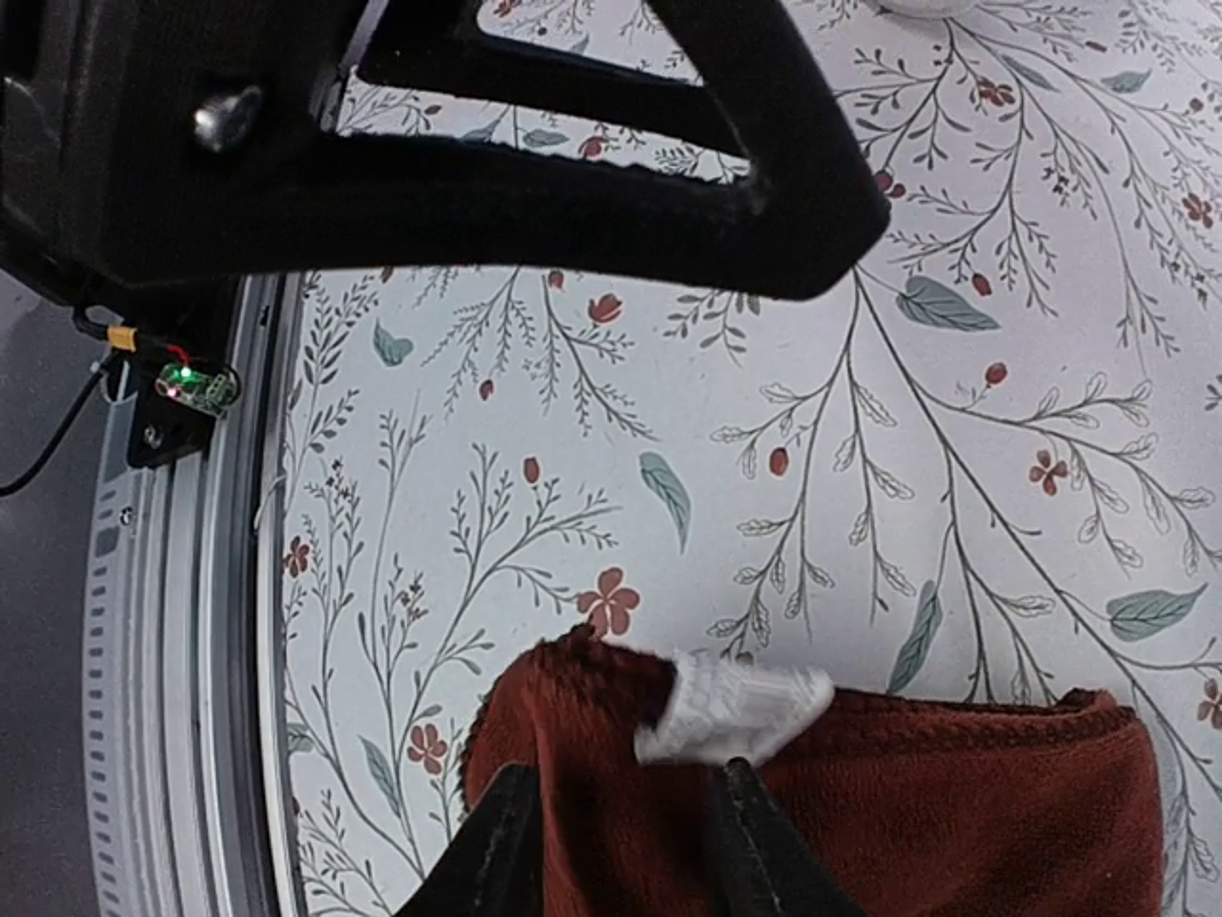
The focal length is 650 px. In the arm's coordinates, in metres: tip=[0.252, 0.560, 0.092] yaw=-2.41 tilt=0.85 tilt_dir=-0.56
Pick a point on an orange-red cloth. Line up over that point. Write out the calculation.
Orange-red cloth: pixel (940, 810)
Spot straight below the gripper: (711, 745)
Error right in the picture: about 0.058 m
Error up in the picture: about -0.020 m
Picture right, in the arm's axes = (cos(yaw), sin(yaw)) = (cos(-2.41), sin(-2.41)) = (-0.744, -0.668)
Picture up, in the arm's axes = (-sin(yaw), cos(yaw)) = (0.668, -0.744)
Move = error right * picture right + error up * picture up = 0.058 * (-0.744, -0.668) + (-0.020) * (0.668, -0.744) = (-0.057, -0.024) m
Target = tip + move = (0.252, 0.560) + (-0.057, -0.024) = (0.195, 0.536) m
Length of the move = sqrt((-0.057)^2 + (-0.024)^2) = 0.062 m
Lined up to begin with (within 0.02 m)? 0.062 >= 0.02, so no
